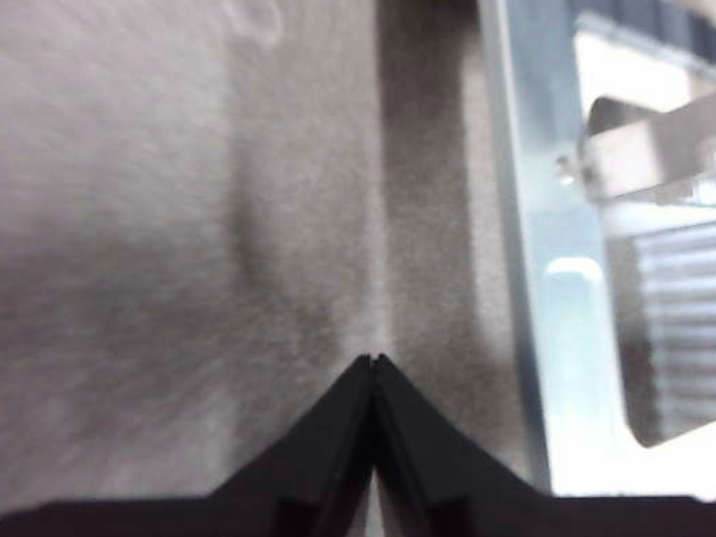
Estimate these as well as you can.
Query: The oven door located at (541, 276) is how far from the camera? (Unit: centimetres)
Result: 12.7 cm
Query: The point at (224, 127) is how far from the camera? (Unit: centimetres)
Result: 14.1 cm
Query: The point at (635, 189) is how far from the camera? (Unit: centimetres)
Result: 13.7 cm
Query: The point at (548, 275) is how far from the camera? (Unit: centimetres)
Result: 12.8 cm
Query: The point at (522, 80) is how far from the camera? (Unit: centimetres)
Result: 12.7 cm
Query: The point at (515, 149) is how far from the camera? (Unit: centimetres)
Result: 12.6 cm
